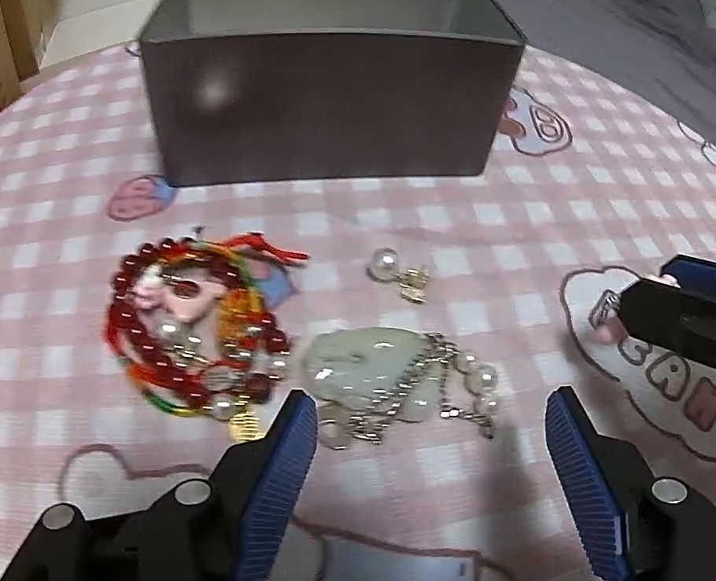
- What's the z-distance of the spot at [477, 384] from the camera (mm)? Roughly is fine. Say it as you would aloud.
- One hundred fifty millimetres
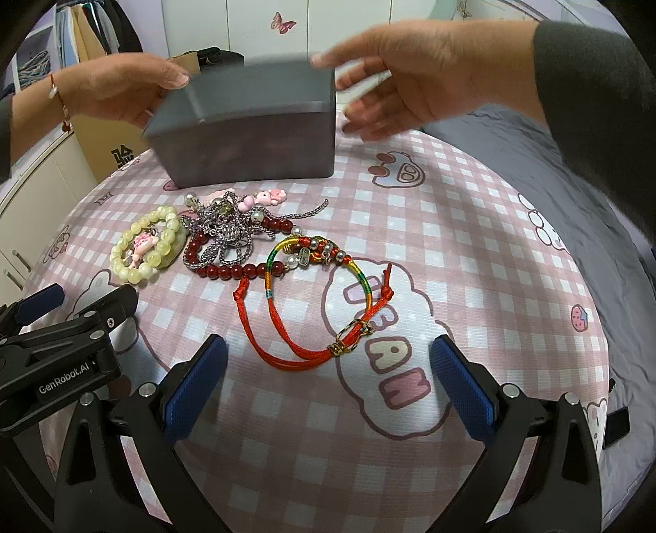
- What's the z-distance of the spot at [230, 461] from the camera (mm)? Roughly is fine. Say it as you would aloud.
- Seventy-nine millimetres
